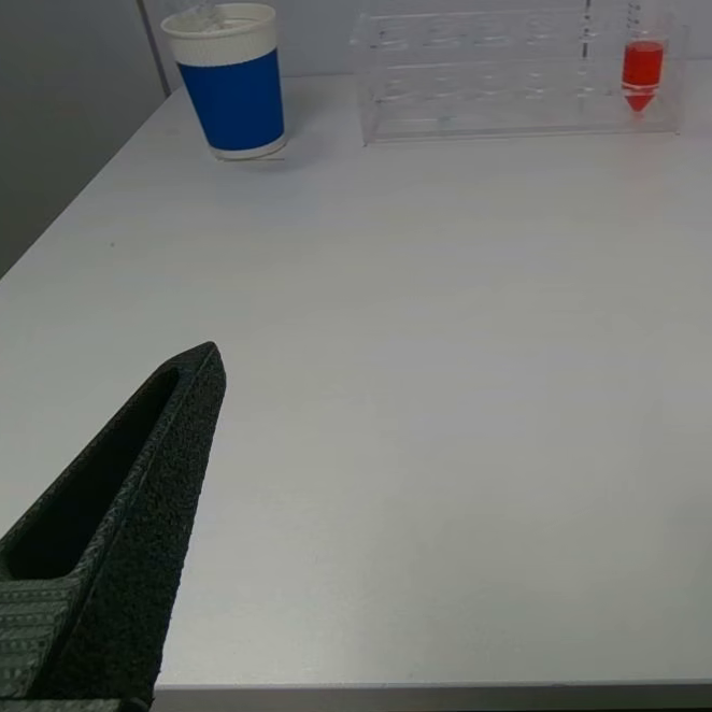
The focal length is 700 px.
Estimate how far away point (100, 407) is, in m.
0.319
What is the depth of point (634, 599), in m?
0.231
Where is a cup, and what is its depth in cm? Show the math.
Pixel: (221, 36)
Opposite edges: (185, 85), (280, 78)
Size in the image = sqrt((280 - 185)^2 + (85 - 78)^2) = 95 px
True size ≈ 6.6 cm
Distance from the camera = focal length * true size / size in the image = 700 * 6.6 / 95 = 48.6 cm
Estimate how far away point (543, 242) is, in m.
0.409
